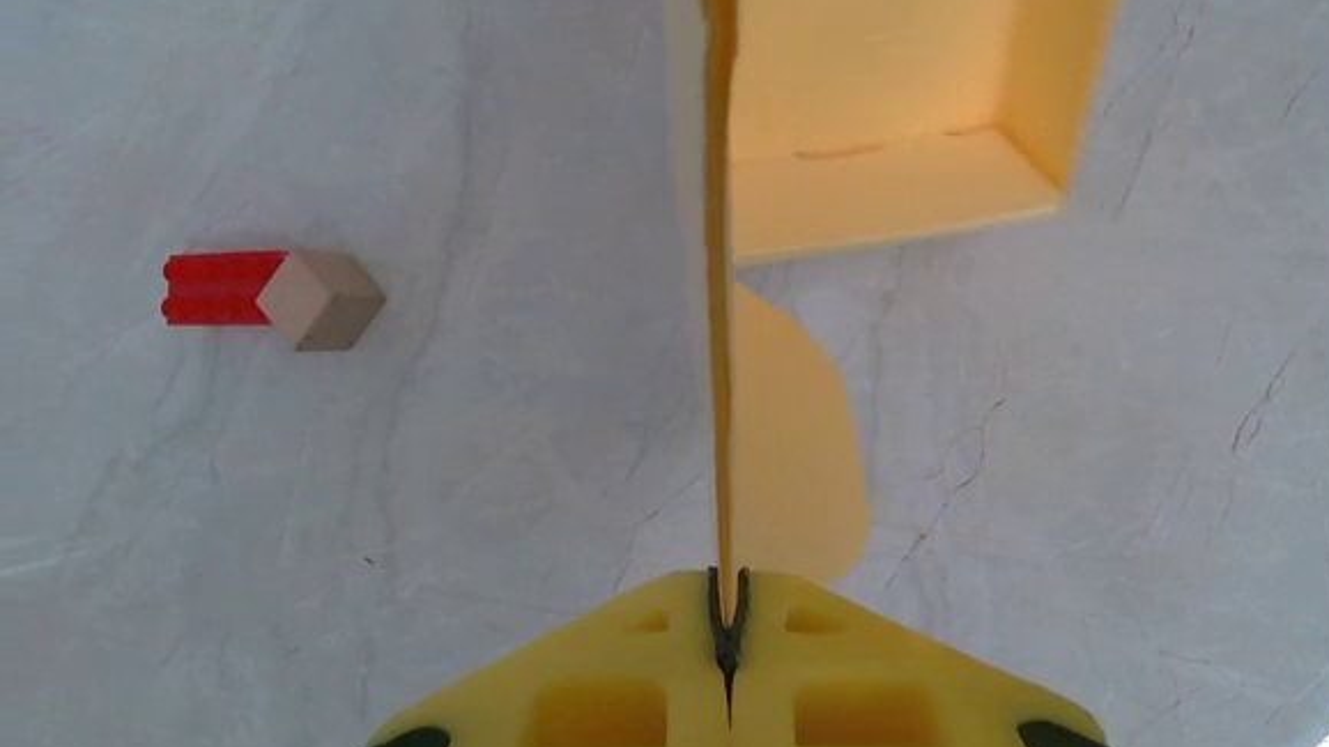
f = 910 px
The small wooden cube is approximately 40 mm in width.
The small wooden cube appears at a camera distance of 351 mm.
